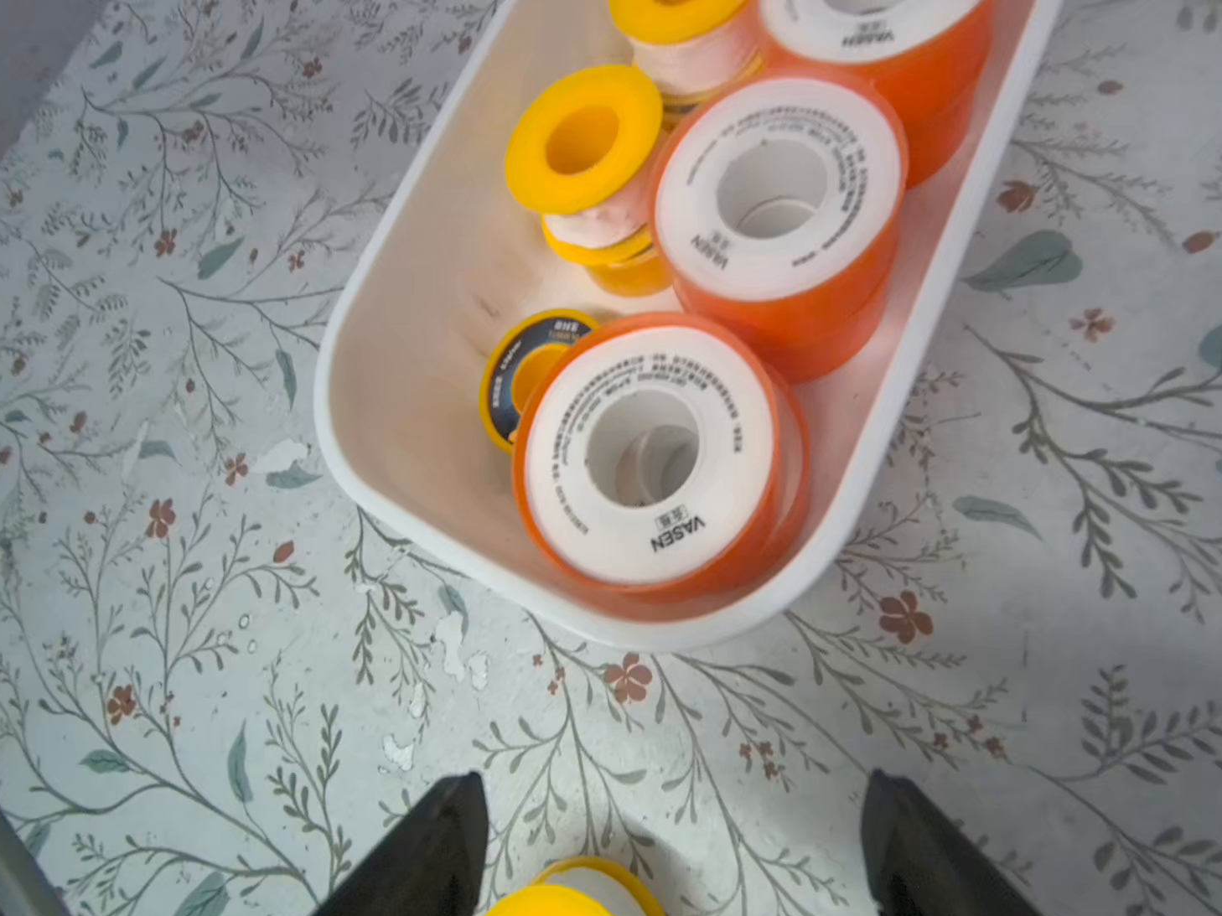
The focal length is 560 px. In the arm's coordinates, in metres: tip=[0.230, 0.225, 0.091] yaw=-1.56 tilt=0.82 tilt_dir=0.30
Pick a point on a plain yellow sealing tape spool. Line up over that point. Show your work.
Plain yellow sealing tape spool: pixel (587, 913)
Spot straight below the gripper: (753, 760)
Offset right in the image ≈ -0.040 m
Offset up in the image ≈ -0.033 m
Image right, in the arm's axes = (cos(yaw), sin(yaw)) = (cos(-1.56), sin(-1.56)) = (0.011, -1.000)
Image up, in the arm's axes = (-sin(yaw), cos(yaw)) = (1.000, 0.011)
Move = offset right × image right + offset up × image up = -0.040 × (0.011, -1.000) + (-0.033) × (1.000, 0.011) = (-0.033, 0.040) m
New position = tip + move = (0.230, 0.225) + (-0.033, 0.040) = (0.197, 0.265) m
Distance to move = √((-0.033)² + 0.040²) = 0.052 m
Lined up before moving (within 0.02 m)? 0.052 ≥ 0.02, so no
